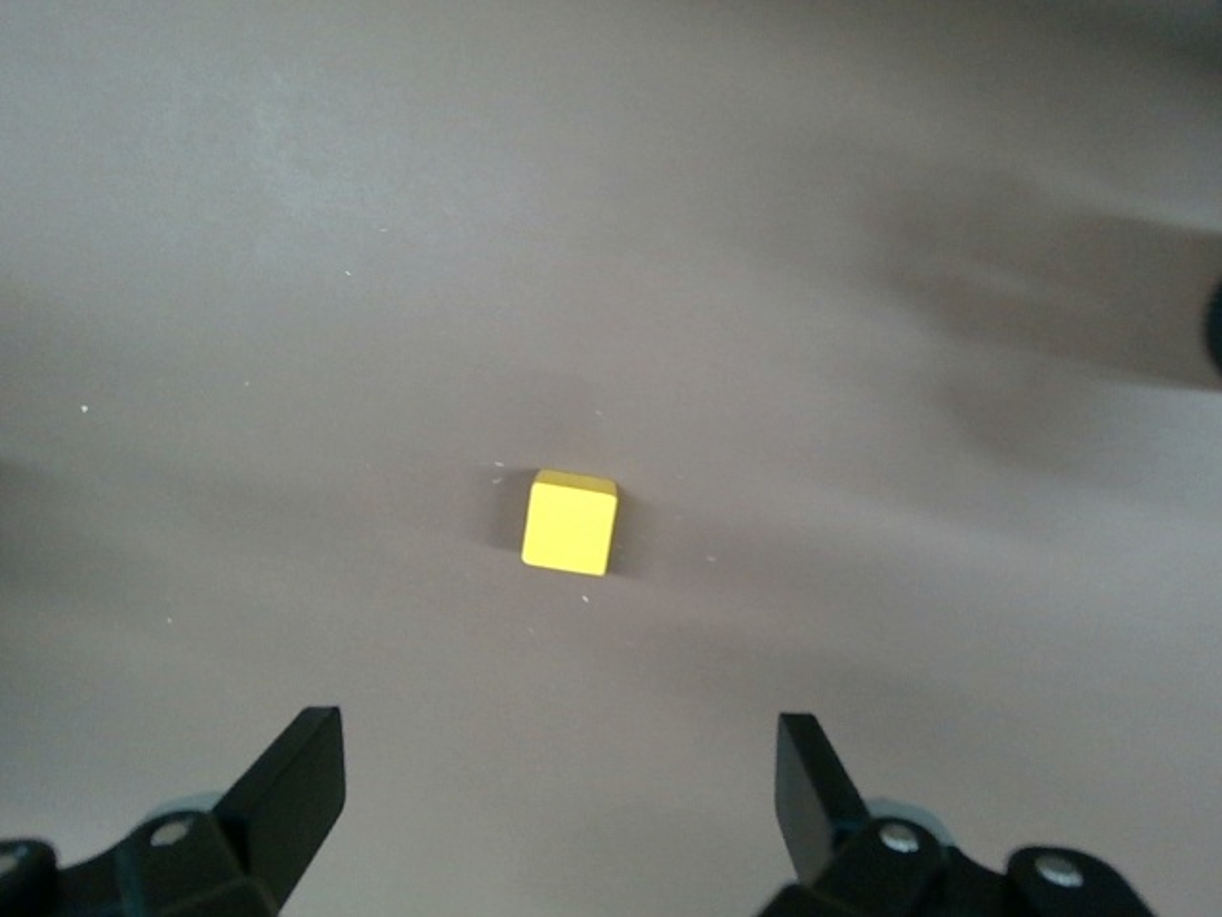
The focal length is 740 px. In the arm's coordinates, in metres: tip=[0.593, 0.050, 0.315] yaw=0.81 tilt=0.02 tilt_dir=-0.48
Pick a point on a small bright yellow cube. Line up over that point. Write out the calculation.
Small bright yellow cube: at (569, 514)
Where the gripper would land: (590, 503)
Gap right in the picture ~ -0.011 m
Gap up in the picture ~ -0.007 m
Picture right, in the arm's axes = (cos(yaw), sin(yaw)) = (cos(0.81), sin(0.81)) = (0.689, 0.724)
Picture up, in the arm's axes = (-sin(yaw), cos(yaw)) = (-0.724, 0.689)
Move = gap right * picture right + gap up * picture up = -0.011 * (0.689, 0.724) + (-0.007) * (-0.724, 0.689) = (-0.003, -0.013) m
Goal = tip + move = (0.593, 0.050) + (-0.003, -0.013) = (0.590, 0.037) m
Length of the move = sqrt((-0.003)**2 + (-0.013)**2) = 0.013 m
Lined up already (within 0.02 m)? 0.013 < 0.02, so yes
